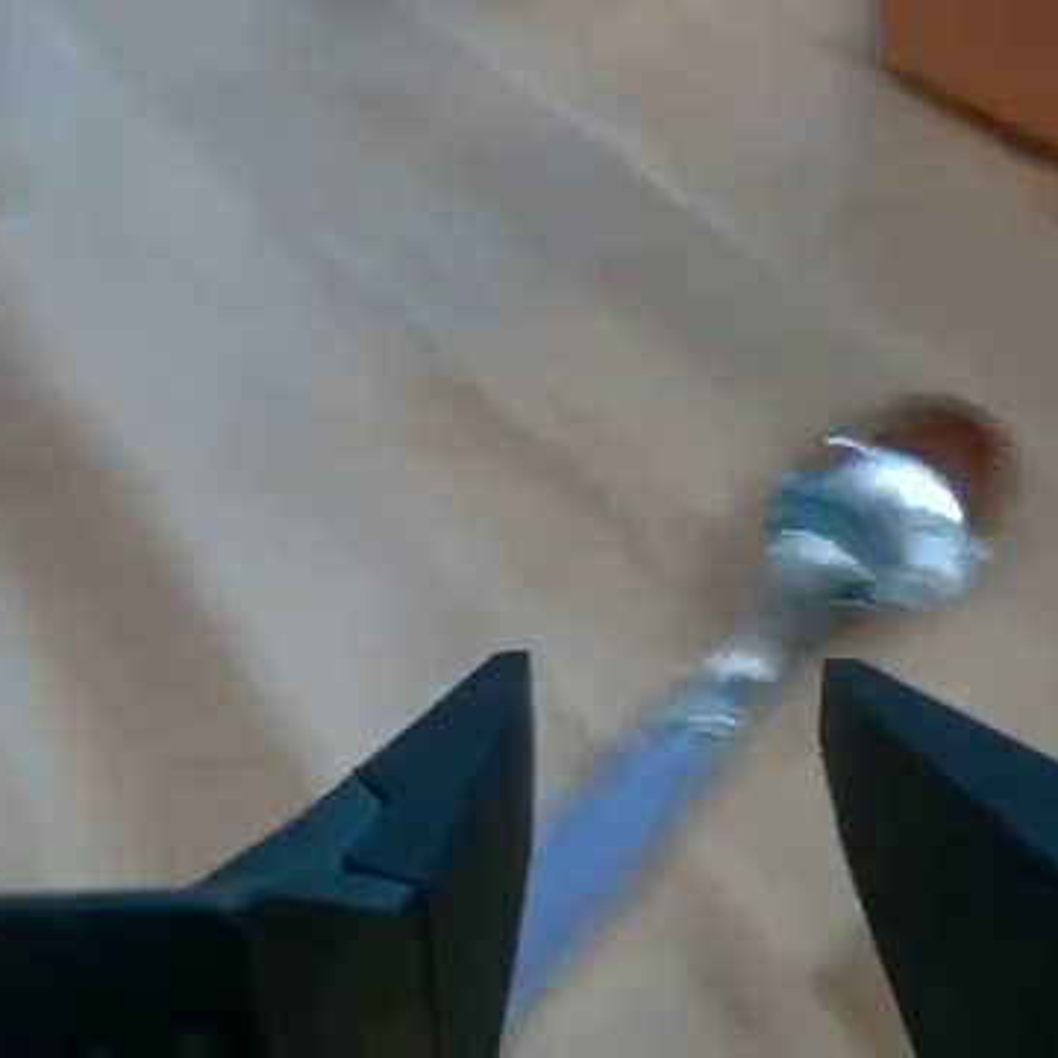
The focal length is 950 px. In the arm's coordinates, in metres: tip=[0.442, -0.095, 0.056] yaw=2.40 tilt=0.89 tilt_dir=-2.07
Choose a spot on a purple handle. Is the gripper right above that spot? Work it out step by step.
Purple handle: at (630, 797)
Going straight down, the gripper lands at: (774, 797)
Offset right in the picture ≈ -0.023 m
Offset up in the picture ≈ 0.000 m
Picture right, in the arm's axes = (cos(yaw), sin(yaw)) = (cos(2.40), sin(2.40)) = (-0.737, 0.675)
Picture up, in the arm's axes = (-sin(yaw), cos(yaw)) = (-0.675, -0.737)
Move = offset right × picture right + offset up × picture up = -0.023 × (-0.737, 0.675) + 0.000 × (-0.675, -0.737) = (0.017, -0.016) m
Goal = tip + move = (0.442, -0.095) + (0.017, -0.016) = (0.459, -0.111) m
Distance to move = √(0.017² + (-0.016)²) = 0.023 m
Lined up (within 0.02 m)? 0.023 ≥ 0.02, so no
